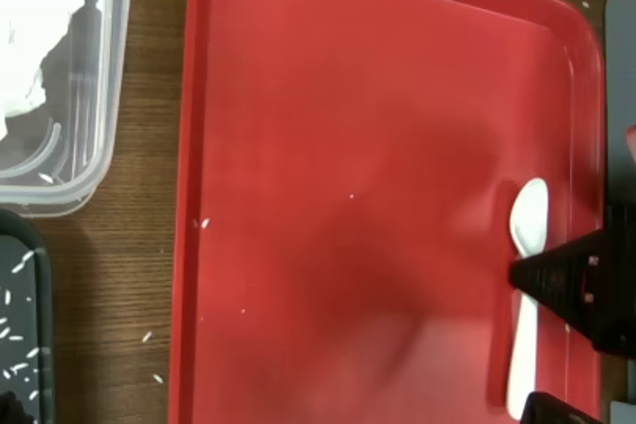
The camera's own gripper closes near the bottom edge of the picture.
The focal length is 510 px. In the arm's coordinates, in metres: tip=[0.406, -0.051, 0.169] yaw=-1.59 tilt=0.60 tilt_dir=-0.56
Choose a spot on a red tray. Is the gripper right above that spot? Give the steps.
Red tray: at (394, 77)
Where the gripper would land: (157, 319)
Error right in the picture ≈ 0.141 m
Error up in the picture ≈ 0.146 m
Picture right, in the arm's axes = (cos(yaw), sin(yaw)) = (cos(-1.59), sin(-1.59)) = (-0.019, -1.000)
Picture up, in the arm's axes = (-sin(yaw), cos(yaw)) = (1.000, -0.019)
Move = error right · picture right + error up · picture up = 0.141 · (-0.019, -1.000) + 0.146 · (1.000, -0.019) = (0.143, -0.144) m
Target = tip + move = (0.406, -0.051) + (0.143, -0.144) = (0.549, -0.195) m
Distance to move = √(0.143² + (-0.144)²) = 0.203 m
Lined up (within 0.02 m)? 0.203 ≥ 0.02, so no
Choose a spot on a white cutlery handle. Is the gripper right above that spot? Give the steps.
White cutlery handle: at (523, 344)
Where the gripper would land: (157, 319)
Error right in the picture ≈ 0.239 m
Error up in the picture ≈ -0.023 m
Picture right, in the arm's axes = (cos(yaw), sin(yaw)) = (cos(-1.59), sin(-1.59)) = (-0.019, -1.000)
Picture up, in the arm's axes = (-sin(yaw), cos(yaw)) = (1.000, -0.019)
Move = error right · picture right + error up · picture up = 0.239 · (-0.019, -1.000) + (-0.023) · (1.000, -0.019) = (-0.028, -0.239) m
Target = tip + move = (0.406, -0.051) + (-0.028, -0.239) = (0.378, -0.290) m
Distance to move = √((-0.028)² + (-0.239)²) = 0.241 m
Lined up (within 0.02 m)? 0.241 ≥ 0.02, so no
